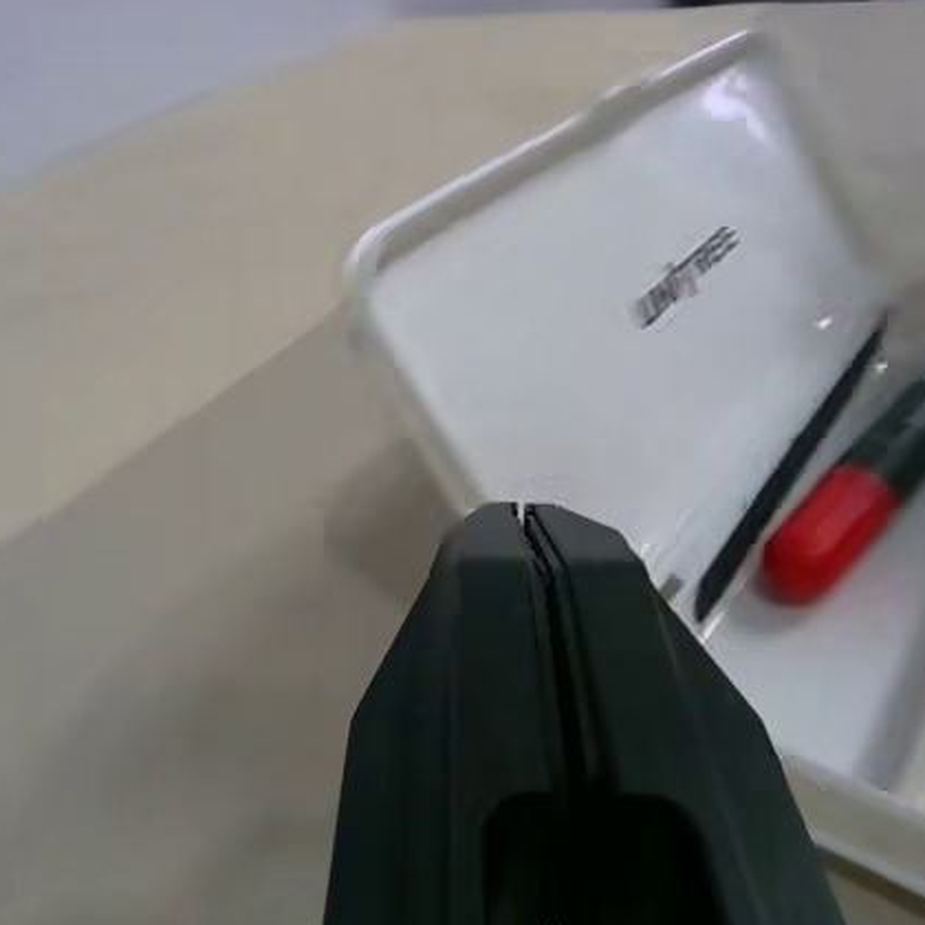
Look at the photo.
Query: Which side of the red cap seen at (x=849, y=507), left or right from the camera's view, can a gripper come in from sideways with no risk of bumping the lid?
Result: right
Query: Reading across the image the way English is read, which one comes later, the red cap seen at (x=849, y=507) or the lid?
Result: the red cap
